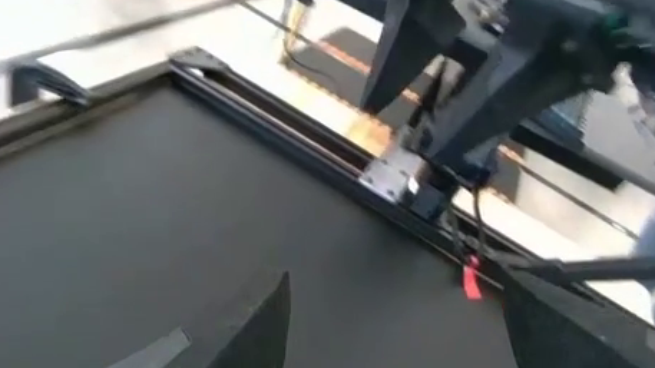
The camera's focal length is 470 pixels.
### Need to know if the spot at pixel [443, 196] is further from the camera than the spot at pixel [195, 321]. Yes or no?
yes

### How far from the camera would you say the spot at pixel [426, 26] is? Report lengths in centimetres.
23.0 cm

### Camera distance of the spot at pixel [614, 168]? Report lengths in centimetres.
78.3 cm

